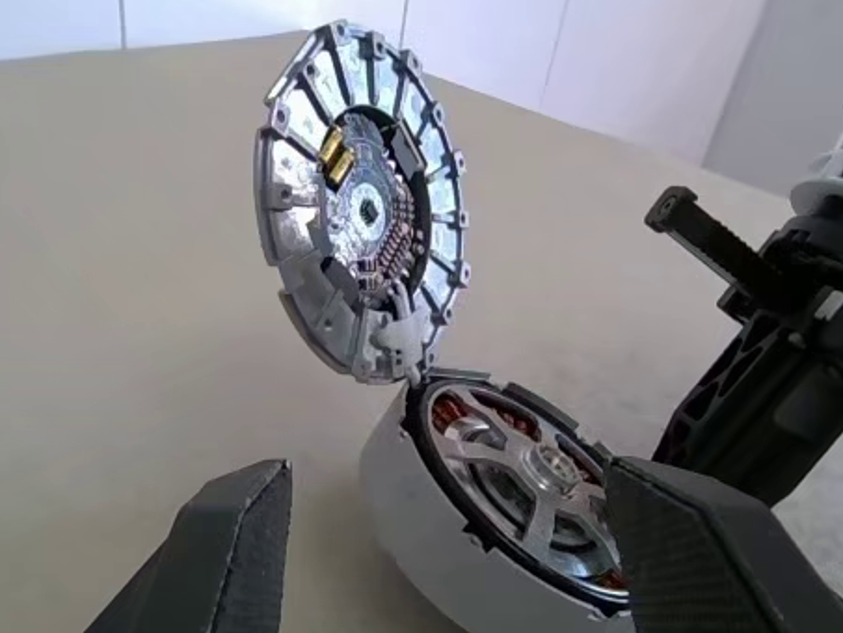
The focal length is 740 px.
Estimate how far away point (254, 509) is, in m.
0.083
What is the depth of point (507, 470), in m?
0.200
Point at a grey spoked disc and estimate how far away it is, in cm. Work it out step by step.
Location: (363, 218)
Edge pixels: (361, 28), (361, 380)
Apparent size = 380 - 28 = 352 px
Physical size ≈ 8.1 cm
Depth = focal length × physical size / apparent size = 740 × 8.1 / 352 = 17.0 cm
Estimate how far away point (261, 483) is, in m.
0.090
